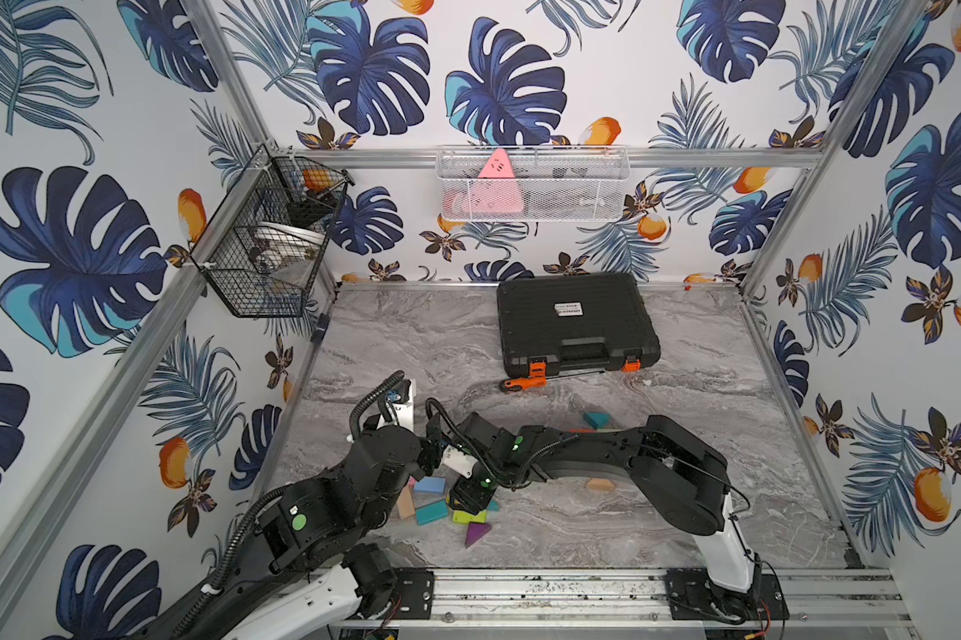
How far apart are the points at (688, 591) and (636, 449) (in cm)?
41.3
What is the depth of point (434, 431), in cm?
62.0
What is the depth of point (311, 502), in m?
0.472
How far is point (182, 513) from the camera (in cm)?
72.1
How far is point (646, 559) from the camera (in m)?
0.804
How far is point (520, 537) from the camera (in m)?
0.828
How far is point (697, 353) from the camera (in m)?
1.100
